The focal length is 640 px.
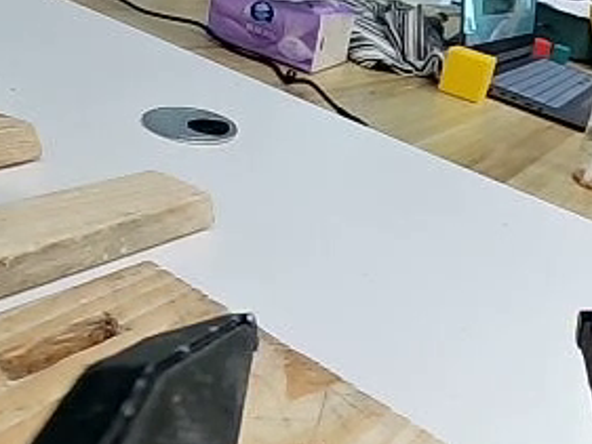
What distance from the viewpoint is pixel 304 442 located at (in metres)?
0.179

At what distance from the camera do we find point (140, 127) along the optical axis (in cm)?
45.6

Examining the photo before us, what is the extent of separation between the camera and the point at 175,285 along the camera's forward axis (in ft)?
0.817

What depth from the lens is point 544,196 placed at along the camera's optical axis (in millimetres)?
538

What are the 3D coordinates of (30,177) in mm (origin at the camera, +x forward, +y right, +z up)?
(368, -135, 20)

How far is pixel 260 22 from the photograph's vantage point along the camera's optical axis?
27.38 inches

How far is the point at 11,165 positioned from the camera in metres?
0.377

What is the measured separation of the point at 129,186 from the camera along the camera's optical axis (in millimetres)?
342

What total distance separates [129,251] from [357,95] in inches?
16.84

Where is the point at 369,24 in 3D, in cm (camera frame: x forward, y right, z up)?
(80.7, 9.2, 23.5)

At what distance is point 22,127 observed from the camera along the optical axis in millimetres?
380

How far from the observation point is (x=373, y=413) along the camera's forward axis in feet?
0.634

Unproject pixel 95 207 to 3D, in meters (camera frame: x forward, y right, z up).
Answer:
(0.314, -0.089, 0.005)
